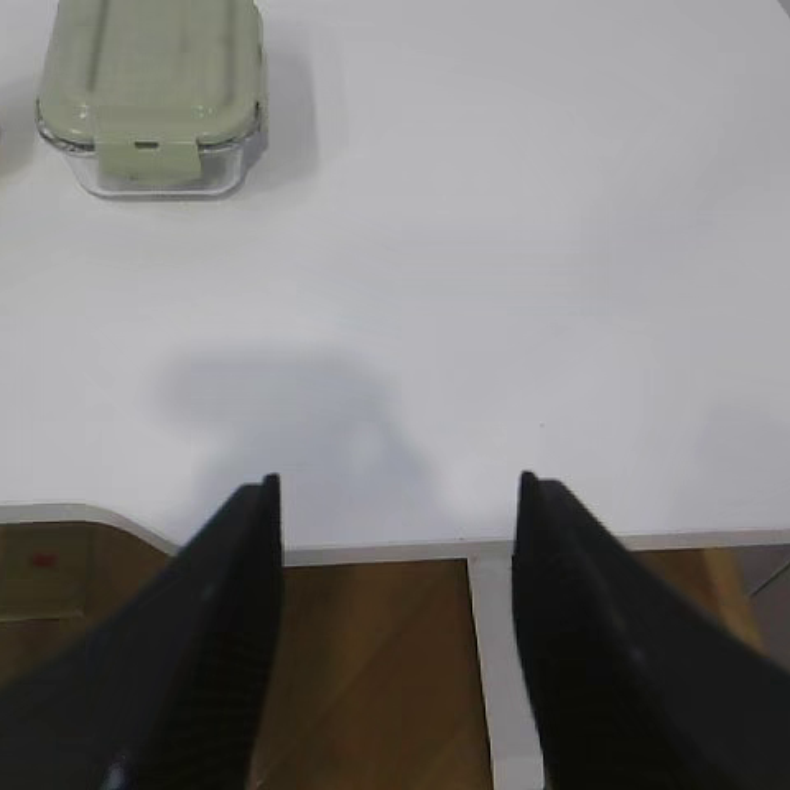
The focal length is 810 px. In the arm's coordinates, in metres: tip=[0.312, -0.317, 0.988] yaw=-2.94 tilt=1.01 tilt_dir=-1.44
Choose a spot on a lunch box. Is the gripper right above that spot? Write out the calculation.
Lunch box: pixel (152, 91)
Going straight down, the gripper lands at: (327, 741)
Error right in the image ≈ -0.095 m
Error up in the image ≈ 0.277 m
Image right, in the arm's axes = (cos(yaw), sin(yaw)) = (cos(-2.94), sin(-2.94)) = (-0.980, -0.200)
Image up, in the arm's axes = (-sin(yaw), cos(yaw)) = (0.200, -0.980)
Move = error right × image right + error up × image up = -0.095 × (-0.980, -0.200) + 0.277 × (0.200, -0.980) = (0.149, -0.252) m
Target = tip + move = (0.312, -0.317) + (0.149, -0.252) = (0.461, -0.569) m
Length of the move = √(0.149² + (-0.252)²) = 0.293 m
Lined up (within 0.02 m)? 0.293 ≥ 0.02, so no
